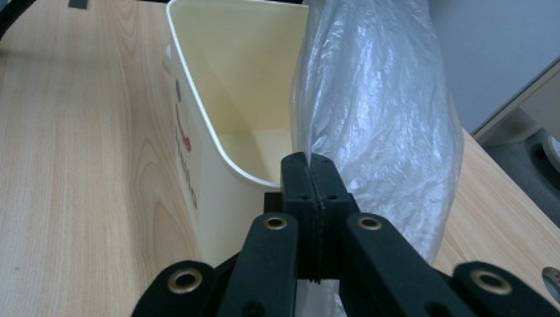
Query: Check if the bin seen at (231, 85) is closer to camera than the bag seen at (375, 99).
Result: Nope
Query: is the camera less than 320 mm away from pixel (315, 139)
Result: Yep
Query: Give me the depth of pixel (383, 105).
Result: 164 mm
